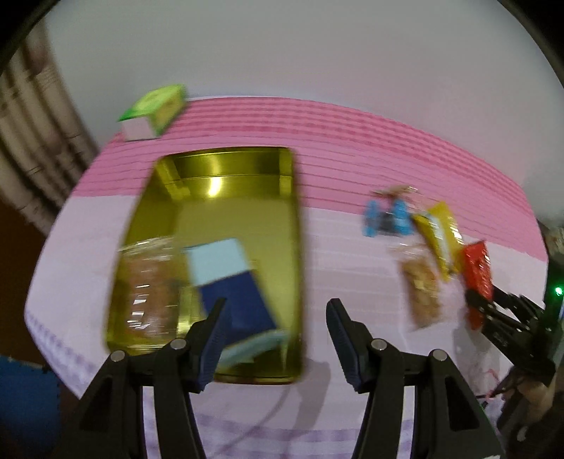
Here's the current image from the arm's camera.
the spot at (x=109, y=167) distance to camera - 30.4cm
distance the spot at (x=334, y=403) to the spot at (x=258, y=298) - 12.5cm
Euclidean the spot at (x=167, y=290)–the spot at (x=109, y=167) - 32.7cm
